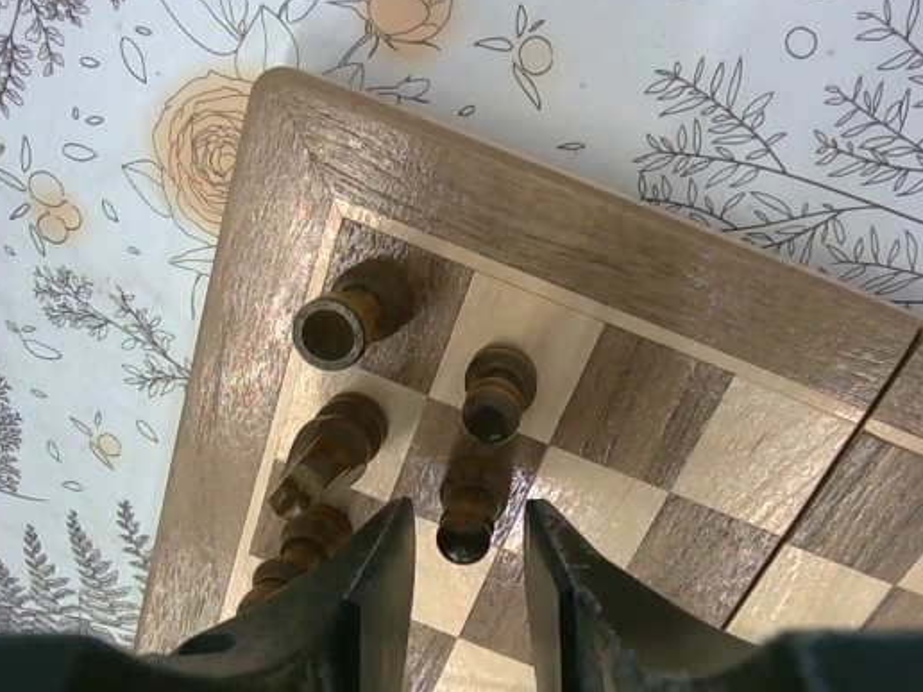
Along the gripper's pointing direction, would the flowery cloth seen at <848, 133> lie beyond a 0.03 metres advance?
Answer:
yes
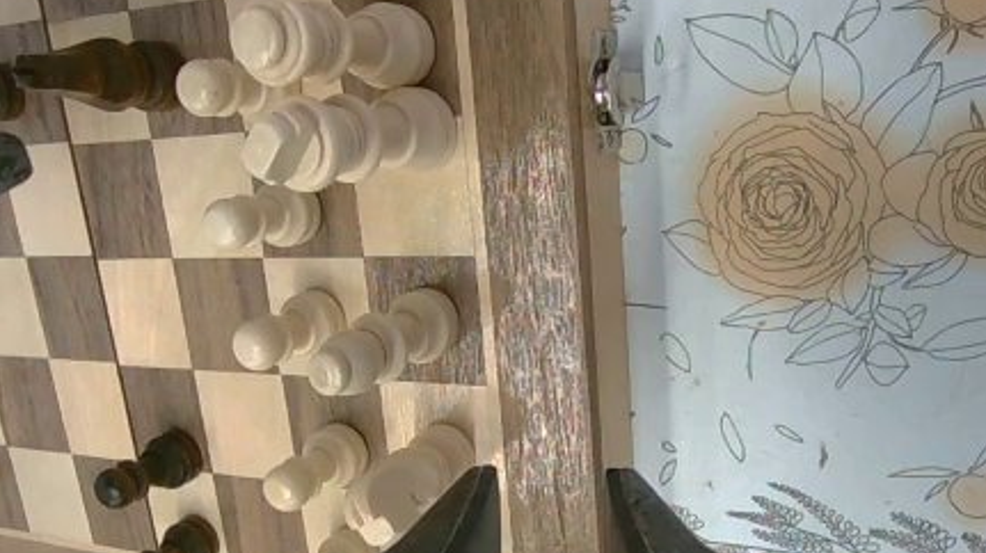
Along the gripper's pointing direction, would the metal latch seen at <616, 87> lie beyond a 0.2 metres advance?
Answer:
no
